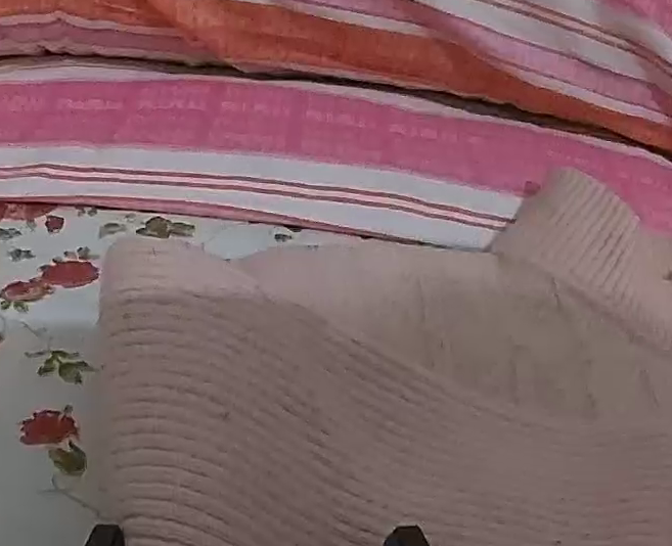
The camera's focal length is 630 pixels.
**Question:** Estimate the camera's range to the pink knitted sweater @ <573, 470>.
**Answer:** 14.7 cm

**Question:** How far away from the viewer does the striped quilt @ <267, 8> sit?
**Answer:** 27.8 cm

**Question:** Between the pink knitted sweater @ <573, 470> and the striped quilt @ <267, 8>, what's the distance?
**Answer:** 23.5 cm

**Question:** Estimate the camera's range to point <220, 525>.
**Answer:** 10.5 cm

